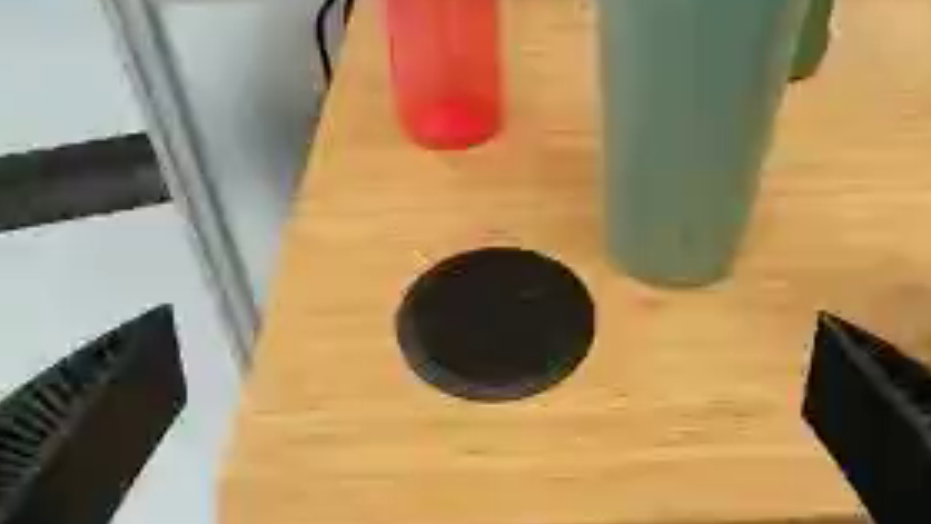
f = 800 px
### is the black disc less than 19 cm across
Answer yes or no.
Yes

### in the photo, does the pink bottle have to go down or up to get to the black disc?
Down

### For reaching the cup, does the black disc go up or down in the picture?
Up

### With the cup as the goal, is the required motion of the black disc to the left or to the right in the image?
Right

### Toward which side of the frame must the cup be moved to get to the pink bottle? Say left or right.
Left

